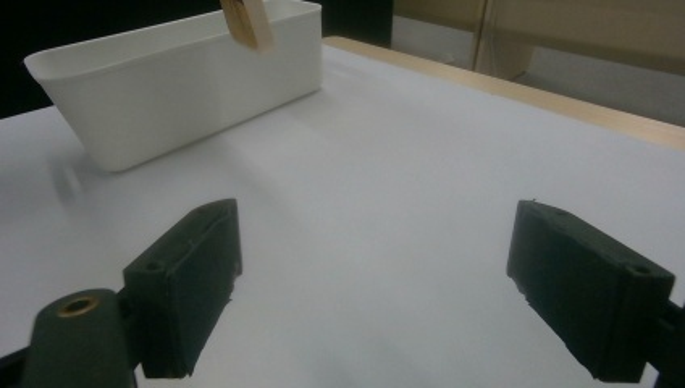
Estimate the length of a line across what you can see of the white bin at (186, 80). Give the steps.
Physical size ~ 26.1 cm
Edges: (63, 116), (321, 43)
Size in pixels = sqrt((321 - 63)**2 + (116 - 43)**2) = 268 px
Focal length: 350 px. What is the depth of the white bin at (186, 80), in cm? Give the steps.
Distance from the camera = focal length * physical size / size in pixels = 350 * 26.1 / 268 = 34.1 cm
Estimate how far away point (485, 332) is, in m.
0.19
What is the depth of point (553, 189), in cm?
27.8
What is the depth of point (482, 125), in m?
0.36
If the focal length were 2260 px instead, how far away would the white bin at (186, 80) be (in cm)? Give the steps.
Distance from the camera = focal length * physical size / size in pixels = 2260 * 26.1 / 268 = 220.1 cm
